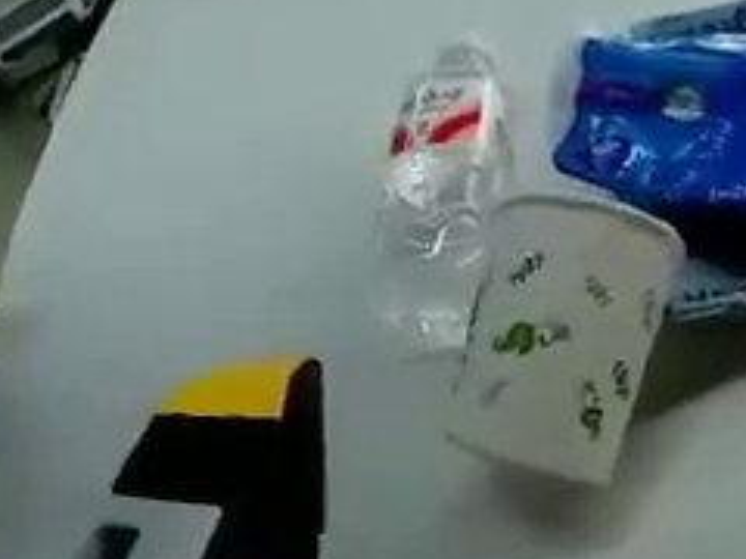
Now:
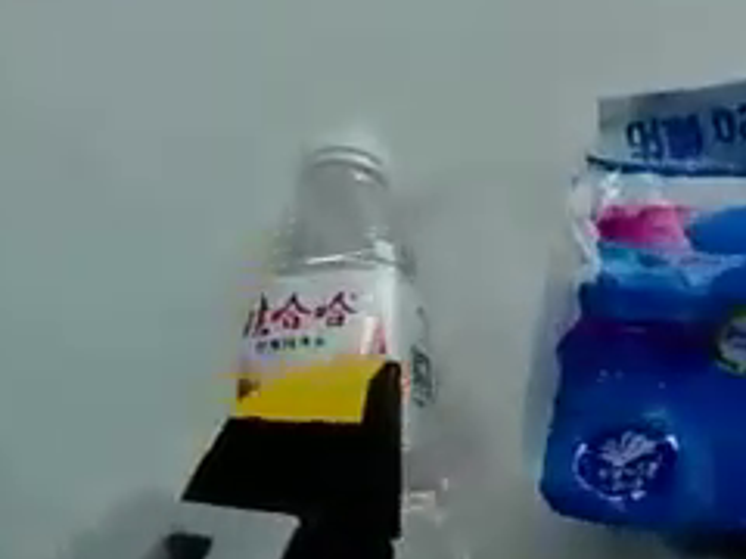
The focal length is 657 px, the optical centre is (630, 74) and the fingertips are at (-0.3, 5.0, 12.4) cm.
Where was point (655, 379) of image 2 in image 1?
[626, 120]
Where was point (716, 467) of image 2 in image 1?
[661, 164]
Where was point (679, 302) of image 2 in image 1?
[639, 75]
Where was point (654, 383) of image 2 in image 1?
[627, 121]
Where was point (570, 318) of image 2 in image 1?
[578, 76]
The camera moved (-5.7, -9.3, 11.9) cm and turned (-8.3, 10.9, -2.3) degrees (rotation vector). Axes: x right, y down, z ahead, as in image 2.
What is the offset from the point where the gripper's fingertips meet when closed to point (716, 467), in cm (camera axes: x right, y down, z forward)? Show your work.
In image 1: (661, 164)
Lens distortion: too large to triangulate
Estimated depth ≈ 13.0 cm
Right of the camera ≈ 2.0 cm
Down from the camera ≈ 9.0 cm
From the fingertips = (right, down, depth) − fingertips = (2.0, 9.0, 13.0) − (-0.3, 5.0, 12.4) = (2.3, 4.0, 0.6) cm
Would the fingertips close on that exact spot? no
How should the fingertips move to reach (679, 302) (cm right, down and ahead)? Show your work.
In image 1: (639, 75)
Lens distortion: small
Without the rotation = (639, 75) rotated by (8.3, -10.9, 2.3) degrees = (514, -24)
Disparity in y = -24 − 302 = -326 px
Pixels from centre = -24 − 74 = -98 px
Depth = (focal length × move down − pixels from centre × move ahead) ÷ disparity = (657 × (-9.3) − (-98) × 11.9) ÷ (-326) = (-6110.1 − (-1166.2)) ÷ (-326) = -4943.9 ÷ (-326) = 15.2 cm
Right of the camera ≈ 1.2 cm
Down from the camera ≈ 5.5 cm
From the fingertips = (right, down, depth) − fingertips = (1.2, 5.5, 15.2) − (-0.3, 5.0, 12.4) = (1.5, 0.5, 2.8) cm
Would the fingertips close on that exact spot? no
